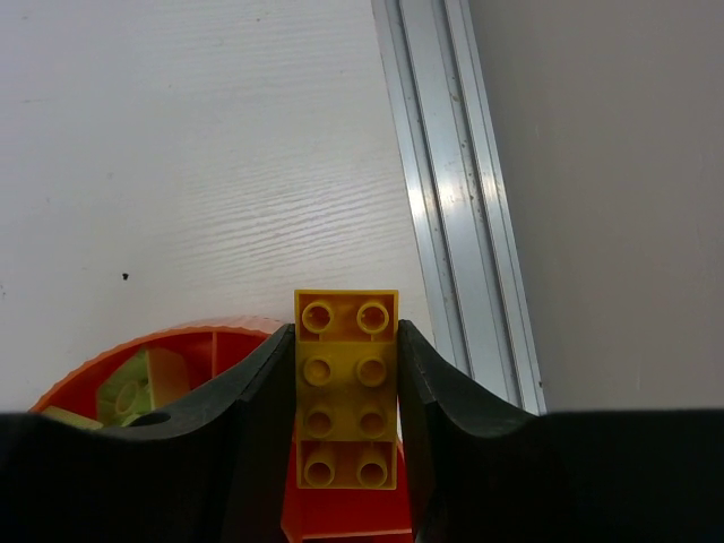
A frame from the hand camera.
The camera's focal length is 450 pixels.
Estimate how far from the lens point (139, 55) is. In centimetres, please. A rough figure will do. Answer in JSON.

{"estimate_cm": 24}

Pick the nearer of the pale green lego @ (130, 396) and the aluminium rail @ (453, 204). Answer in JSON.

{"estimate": "pale green lego"}

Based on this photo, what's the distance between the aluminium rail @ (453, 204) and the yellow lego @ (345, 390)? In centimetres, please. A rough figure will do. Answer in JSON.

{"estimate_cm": 17}

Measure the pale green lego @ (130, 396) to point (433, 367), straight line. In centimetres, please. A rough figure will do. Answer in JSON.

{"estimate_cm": 11}

